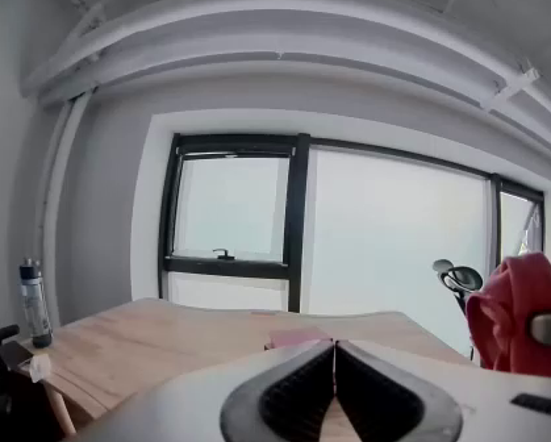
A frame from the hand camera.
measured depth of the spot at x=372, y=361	0.065 meters
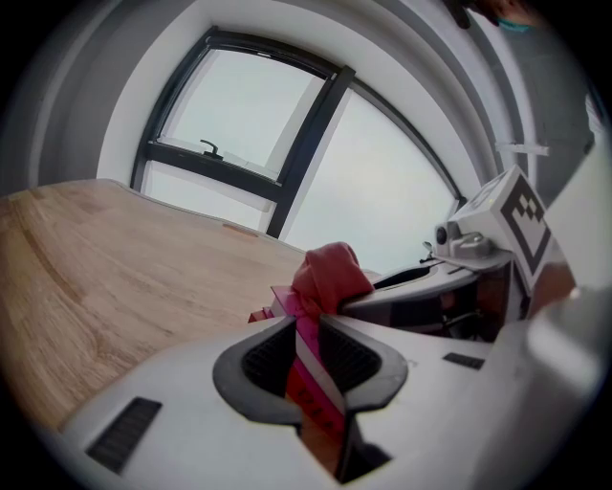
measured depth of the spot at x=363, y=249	1.046 meters
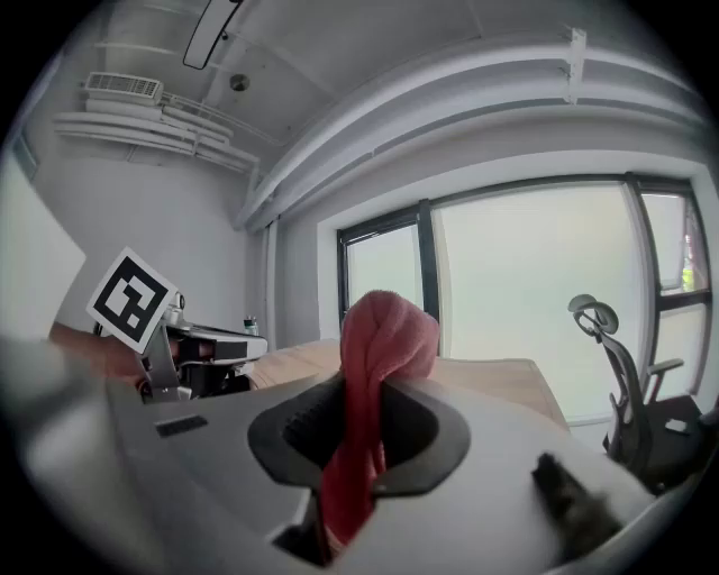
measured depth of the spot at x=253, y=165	1.669 meters
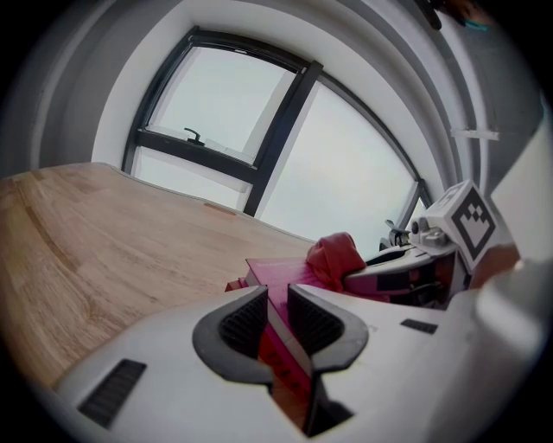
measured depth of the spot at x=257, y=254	0.281 meters
